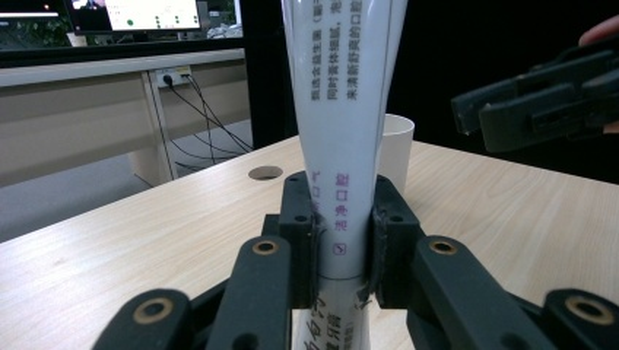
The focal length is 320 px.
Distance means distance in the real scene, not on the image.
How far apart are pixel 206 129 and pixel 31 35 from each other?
3.706 ft

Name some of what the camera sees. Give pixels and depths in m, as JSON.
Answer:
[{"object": "tube", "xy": [339, 146], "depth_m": 0.077}]

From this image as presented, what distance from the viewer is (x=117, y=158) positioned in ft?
7.38

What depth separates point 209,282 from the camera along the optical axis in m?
0.26

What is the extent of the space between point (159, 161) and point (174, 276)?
59.38 inches

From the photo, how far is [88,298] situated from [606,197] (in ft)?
1.78

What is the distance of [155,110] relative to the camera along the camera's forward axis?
1.49 meters

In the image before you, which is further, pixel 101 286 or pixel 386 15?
pixel 101 286

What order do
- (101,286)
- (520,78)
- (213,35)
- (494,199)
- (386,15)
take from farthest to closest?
1. (213,35)
2. (494,199)
3. (101,286)
4. (520,78)
5. (386,15)

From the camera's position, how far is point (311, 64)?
0.236ft

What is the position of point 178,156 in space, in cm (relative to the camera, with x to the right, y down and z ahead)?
(-88.5, -12.5, 214.0)

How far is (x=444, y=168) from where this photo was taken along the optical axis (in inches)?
17.95

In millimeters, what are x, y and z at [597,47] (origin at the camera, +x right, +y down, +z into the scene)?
(181, -80, 198)

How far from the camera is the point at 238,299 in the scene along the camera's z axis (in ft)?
0.18

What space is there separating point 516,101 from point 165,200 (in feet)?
1.23

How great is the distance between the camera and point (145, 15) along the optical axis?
1.61 m

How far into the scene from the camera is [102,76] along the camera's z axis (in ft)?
4.27

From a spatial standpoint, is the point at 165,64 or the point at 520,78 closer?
the point at 520,78
